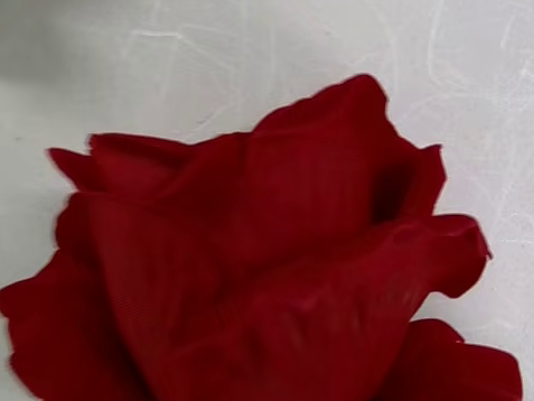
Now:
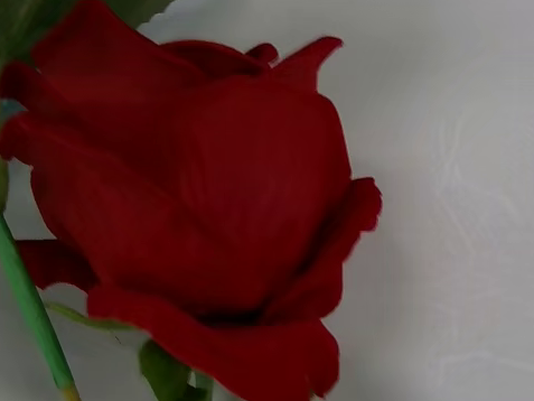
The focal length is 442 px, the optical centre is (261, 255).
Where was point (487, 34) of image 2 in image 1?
out of view
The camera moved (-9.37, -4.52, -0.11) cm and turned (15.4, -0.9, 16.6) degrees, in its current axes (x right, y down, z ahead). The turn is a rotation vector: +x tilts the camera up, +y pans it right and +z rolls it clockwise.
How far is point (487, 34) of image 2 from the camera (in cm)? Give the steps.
Match in image 1: out of view, so can't triangulate
Depth: about 13.7 cm
